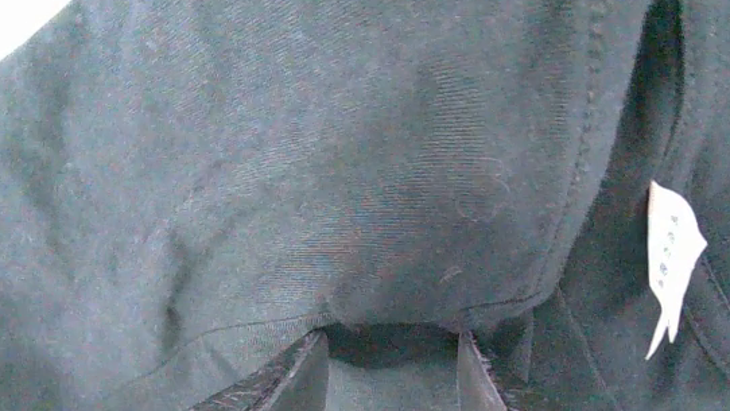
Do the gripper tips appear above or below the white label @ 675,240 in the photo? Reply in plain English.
The gripper tips appear below the white label @ 675,240 in the photo.

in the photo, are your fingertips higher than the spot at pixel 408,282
No.

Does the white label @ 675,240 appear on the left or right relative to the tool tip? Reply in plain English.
To reach the white label @ 675,240, the hand has to go right.

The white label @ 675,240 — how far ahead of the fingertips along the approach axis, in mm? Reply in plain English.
The approach depth from the fingertips to the white label @ 675,240 is about 8 mm.

